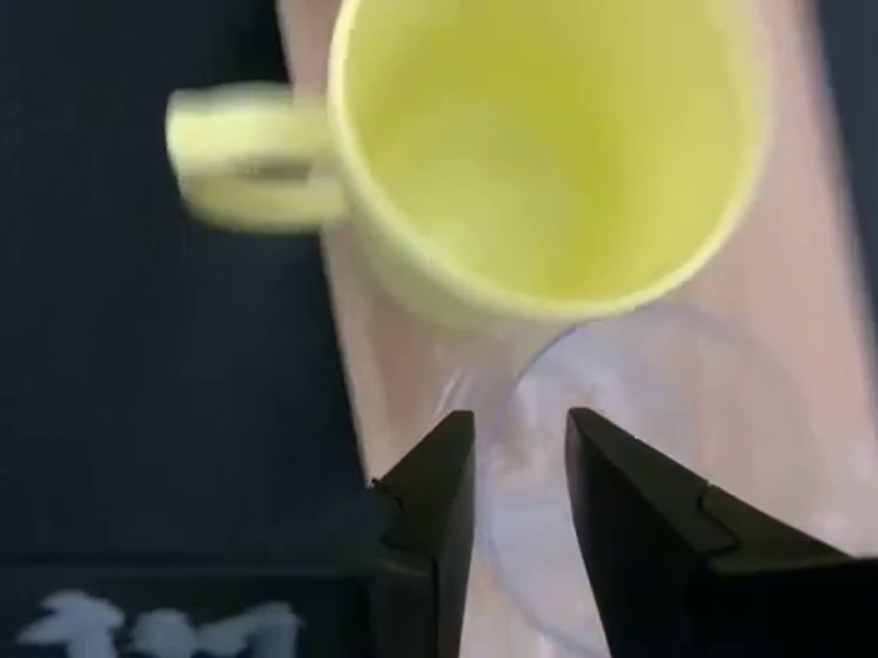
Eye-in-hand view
[request] Determine the lateral and vertical displacement of the end effector required to align it with the yellow mug seen at column 529, row 145 in the gripper's own frame. Use centimeters. Roughly is fine. Reply in plain English.
[reply] 1 cm to the right and 4 cm up to line up with the yellow mug seen at column 529, row 145.
[request] Along the gripper's pointing direction, how far is the fingertip plane from the yellow mug seen at column 529, row 145, in centimeters? Roughly is fine. Tell me briefly.
[reply] Something like 10 cm.
